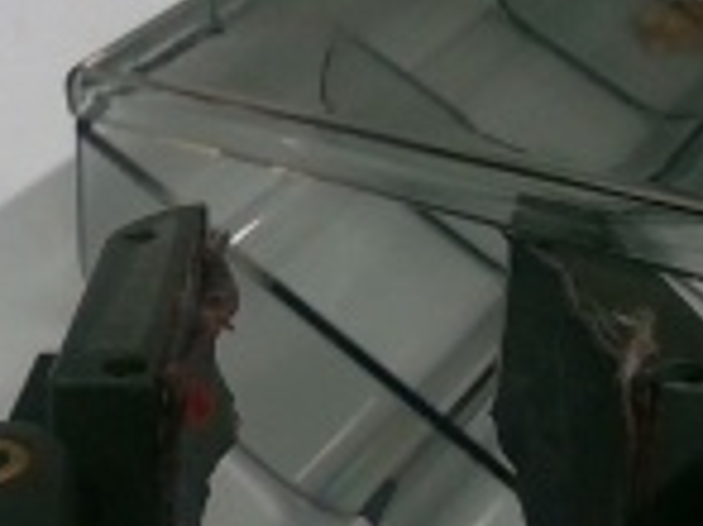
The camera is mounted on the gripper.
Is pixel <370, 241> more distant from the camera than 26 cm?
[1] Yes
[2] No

[2] No

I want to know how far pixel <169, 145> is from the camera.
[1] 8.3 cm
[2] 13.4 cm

[2] 13.4 cm

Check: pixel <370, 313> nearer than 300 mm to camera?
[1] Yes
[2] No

[1] Yes

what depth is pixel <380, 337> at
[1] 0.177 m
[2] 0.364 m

[1] 0.177 m

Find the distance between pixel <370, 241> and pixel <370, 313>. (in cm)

1.5 cm

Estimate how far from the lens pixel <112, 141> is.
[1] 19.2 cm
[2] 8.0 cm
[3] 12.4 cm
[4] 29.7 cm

[3] 12.4 cm

